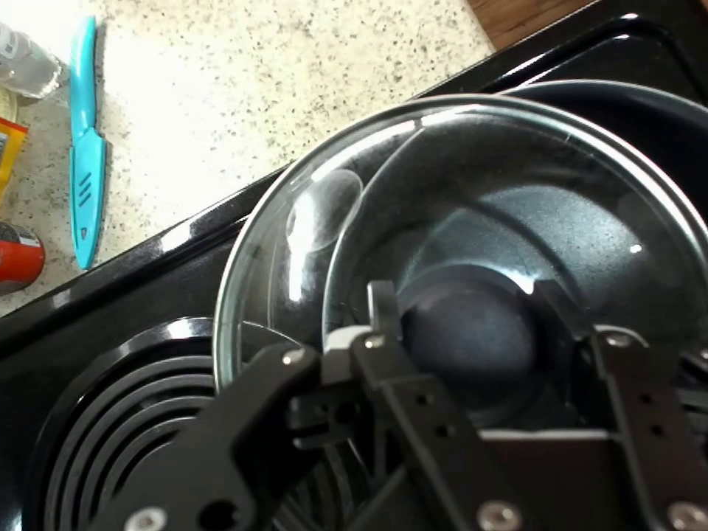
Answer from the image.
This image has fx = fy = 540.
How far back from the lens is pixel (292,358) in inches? 4.8
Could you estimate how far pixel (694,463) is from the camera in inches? 3.1
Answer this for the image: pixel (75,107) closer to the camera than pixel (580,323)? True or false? false
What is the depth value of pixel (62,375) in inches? 14.1
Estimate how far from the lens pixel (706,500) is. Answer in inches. 2.7
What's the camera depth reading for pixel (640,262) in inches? 7.3
